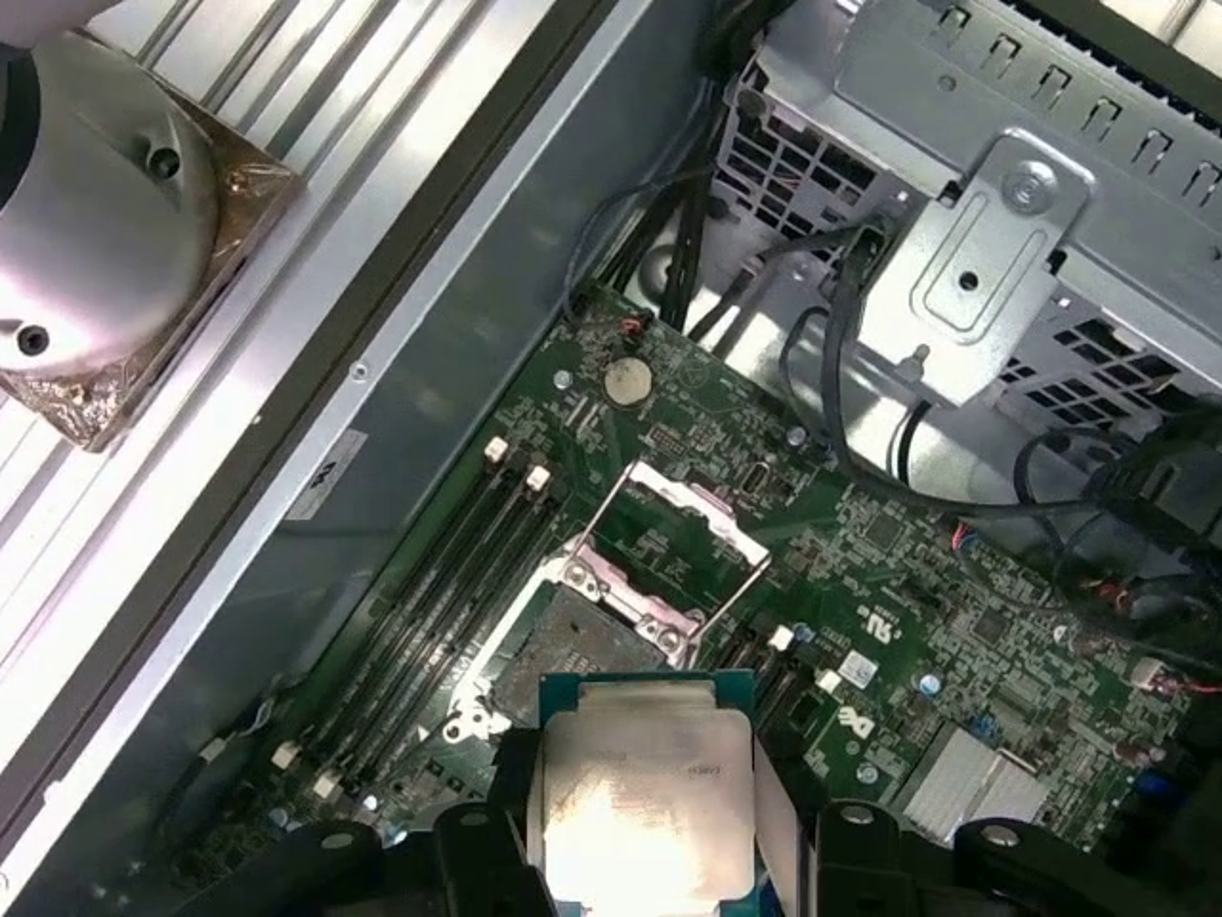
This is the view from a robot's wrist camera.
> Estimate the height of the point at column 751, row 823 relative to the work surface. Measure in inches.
roughly 6.9 inches
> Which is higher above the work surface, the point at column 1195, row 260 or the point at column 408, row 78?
the point at column 1195, row 260
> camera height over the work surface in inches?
roughly 13.2 inches
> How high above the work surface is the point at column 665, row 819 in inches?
roughly 6.9 inches
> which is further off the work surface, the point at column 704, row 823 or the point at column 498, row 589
the point at column 704, row 823
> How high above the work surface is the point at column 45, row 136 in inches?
roughly 3.6 inches
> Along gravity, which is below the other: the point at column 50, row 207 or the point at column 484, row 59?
the point at column 484, row 59
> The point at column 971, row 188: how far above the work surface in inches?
roughly 3.8 inches
